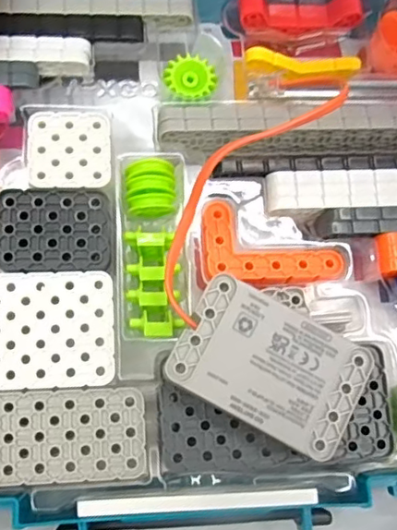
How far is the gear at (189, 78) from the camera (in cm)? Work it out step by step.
Edges: (161, 78), (218, 78)
Real size ≈ 2.8 cm
Size in pixels = 218 − 161 = 57 px
Focal length ≈ 580 px
Distance from the camera = focal length × real size ÷ size in pixels = 580 × 2.8 ÷ 57 = 28.5 cm
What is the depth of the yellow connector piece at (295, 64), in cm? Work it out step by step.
Edges: (243, 58), (359, 69)
Real size ≈ 5.9 cm
Size in pixels = √((359 − 243)² + (69 − 58)²) = 117 px
Distance from the camera = focal length × real size ÷ size in pixels = 580 × 5.9 ÷ 117 = 29.2 cm
